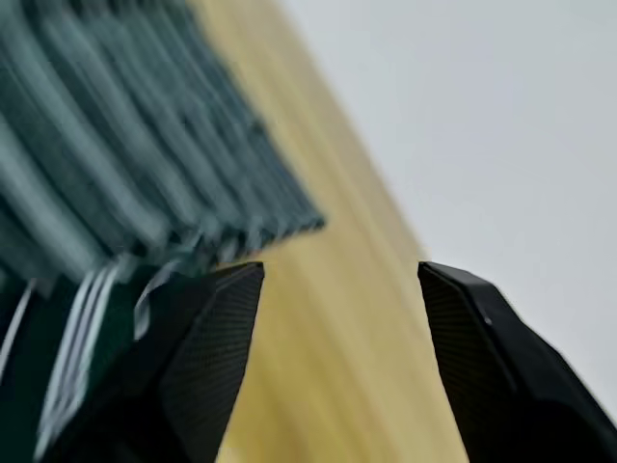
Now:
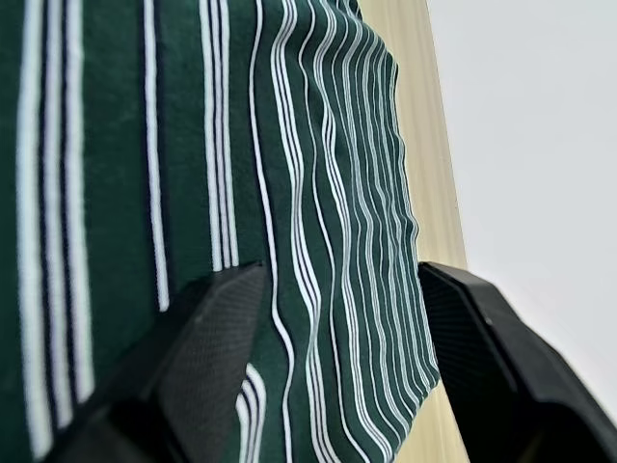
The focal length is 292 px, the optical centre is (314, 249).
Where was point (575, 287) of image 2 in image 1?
[429, 128]
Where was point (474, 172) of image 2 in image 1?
[331, 66]
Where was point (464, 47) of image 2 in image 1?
out of view
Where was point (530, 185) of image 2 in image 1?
[373, 60]
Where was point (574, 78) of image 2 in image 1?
out of view
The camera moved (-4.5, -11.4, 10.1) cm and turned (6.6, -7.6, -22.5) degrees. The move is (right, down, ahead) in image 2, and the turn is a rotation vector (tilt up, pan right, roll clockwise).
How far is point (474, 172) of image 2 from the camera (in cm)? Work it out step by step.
Same point in image 1: (331, 66)
Lens distortion: small
Without the rotation = (331, 66) rotated by (-6.6, 7.6, 22.5) degrees = (428, 131)
Shift in x = 428 - 474 = -46 px
Pixels from centre = 428 - 314 = 114 px
Depth = (focal length * move right - pixels from centre * move ahead) / shift = (292 * (-4.5) - 114 * 10.1) / (-46) = (-1314 - 1151.4) / (-46) = -2465.4 / (-46) = 53.6 cm
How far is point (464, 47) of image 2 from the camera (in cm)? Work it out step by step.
Same point in image 1: out of view, so can't triangulate
Depth by eye ≈ 54.5 cm
